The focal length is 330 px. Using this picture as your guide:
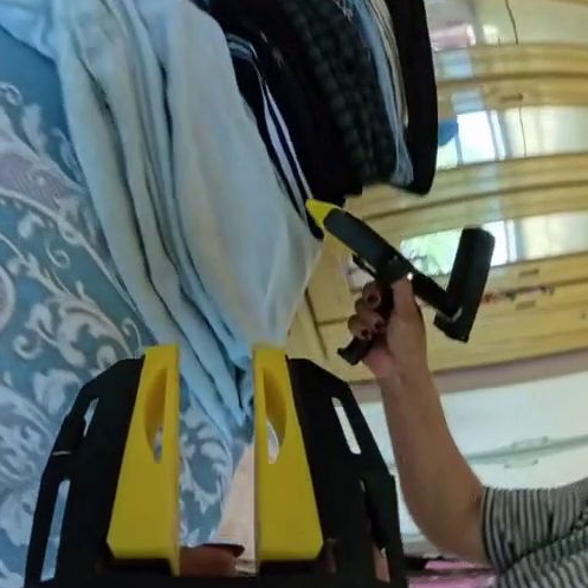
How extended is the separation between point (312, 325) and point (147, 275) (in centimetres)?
154.5

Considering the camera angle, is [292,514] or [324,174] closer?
[292,514]

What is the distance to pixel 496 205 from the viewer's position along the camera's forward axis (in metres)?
1.36

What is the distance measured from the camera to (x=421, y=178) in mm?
671

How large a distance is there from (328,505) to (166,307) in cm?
26.1

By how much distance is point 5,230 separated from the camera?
0.15 meters

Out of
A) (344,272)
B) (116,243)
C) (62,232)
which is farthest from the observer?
(344,272)

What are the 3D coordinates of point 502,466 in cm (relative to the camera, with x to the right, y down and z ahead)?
(153.4, 109.1, 192.4)

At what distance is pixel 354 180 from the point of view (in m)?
0.66

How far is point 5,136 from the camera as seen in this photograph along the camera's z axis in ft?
0.53

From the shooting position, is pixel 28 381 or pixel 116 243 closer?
pixel 28 381

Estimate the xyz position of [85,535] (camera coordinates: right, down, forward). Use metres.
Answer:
(-0.041, 0.049, 0.046)

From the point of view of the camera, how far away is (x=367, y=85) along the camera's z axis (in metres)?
0.57

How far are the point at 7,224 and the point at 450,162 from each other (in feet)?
5.06

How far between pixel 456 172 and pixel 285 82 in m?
1.04

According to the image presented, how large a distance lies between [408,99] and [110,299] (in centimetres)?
65.7

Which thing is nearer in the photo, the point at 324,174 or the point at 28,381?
the point at 28,381

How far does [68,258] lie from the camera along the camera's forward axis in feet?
0.65

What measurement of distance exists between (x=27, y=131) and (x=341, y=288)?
152.5 centimetres

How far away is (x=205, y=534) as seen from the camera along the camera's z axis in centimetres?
24.4

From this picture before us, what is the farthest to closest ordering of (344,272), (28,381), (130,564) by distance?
(344,272), (28,381), (130,564)

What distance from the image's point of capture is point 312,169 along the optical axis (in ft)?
2.18

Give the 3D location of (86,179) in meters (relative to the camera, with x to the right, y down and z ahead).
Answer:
(-0.161, -0.101, 0.231)
